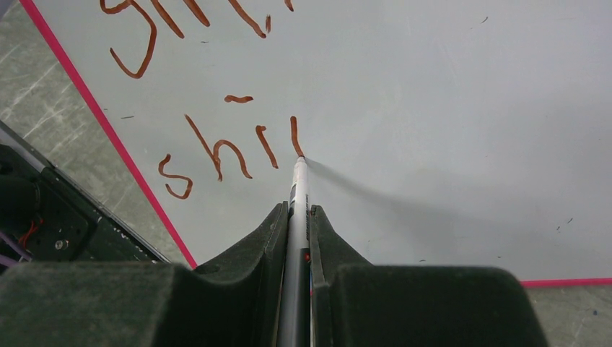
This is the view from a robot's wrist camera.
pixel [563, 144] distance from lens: 16.6 centimetres
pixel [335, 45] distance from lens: 15.3 centimetres
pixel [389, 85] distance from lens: 16.1 centimetres
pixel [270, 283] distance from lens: 8.3 centimetres
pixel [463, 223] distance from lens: 20.5 centimetres
